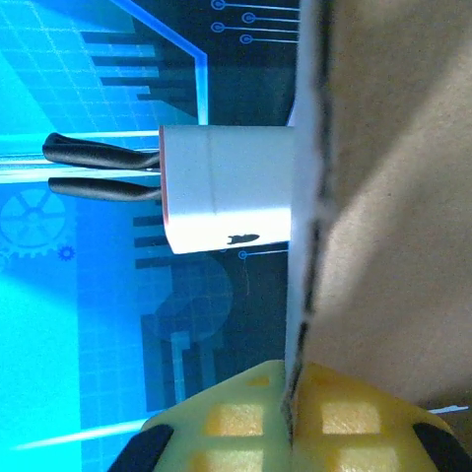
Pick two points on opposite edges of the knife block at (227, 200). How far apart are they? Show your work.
Real size ≈ 14.3 cm
Edge pixels: (227, 126), (227, 247)
Apparent size = 247 − 126 = 121 px
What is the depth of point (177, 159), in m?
0.408
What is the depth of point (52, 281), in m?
0.711
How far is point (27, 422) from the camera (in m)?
0.650
